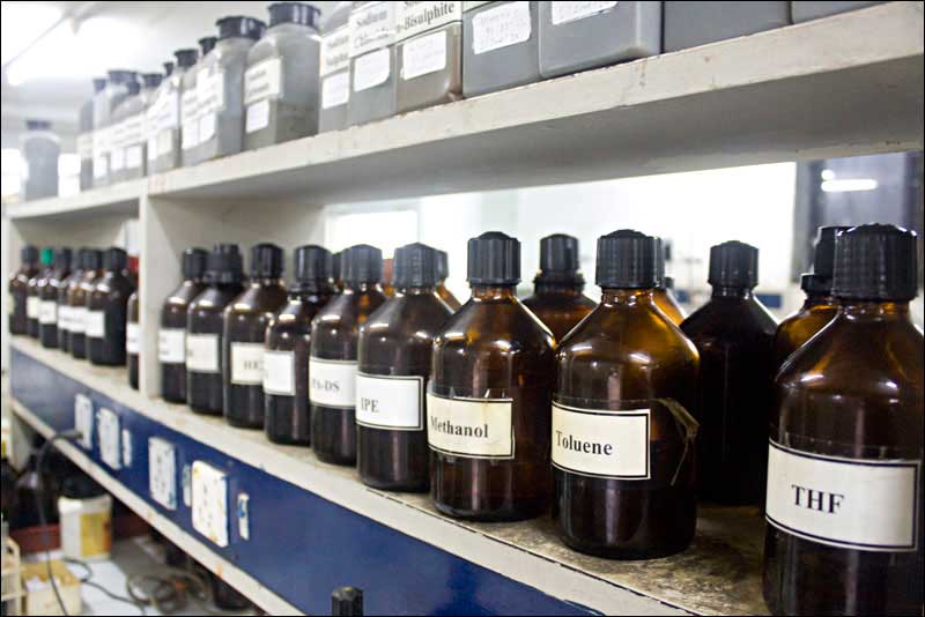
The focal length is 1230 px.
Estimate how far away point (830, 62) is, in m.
0.481
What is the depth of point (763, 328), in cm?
68.7
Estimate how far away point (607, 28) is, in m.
0.565
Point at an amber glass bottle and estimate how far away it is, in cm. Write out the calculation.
Pixel: (626, 415)
Edges: (626, 230), (626, 558)
Size in the image = 558 - 230 = 328 px
True size ≈ 15.8 cm
Distance from the camera = focal length × true size / size in the image = 1230 × 15.8 / 328 = 59.2 cm
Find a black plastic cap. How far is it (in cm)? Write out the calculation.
Pixel: (875, 264)
Edges: (835, 265), (917, 262)
Size in the image = √((917 - 835)² + (265 - 262)²) = 82 px
True size ≈ 3.4 cm
Distance from the camera = focal length × true size / size in the image = 1230 × 3.4 / 82 = 51.0 cm
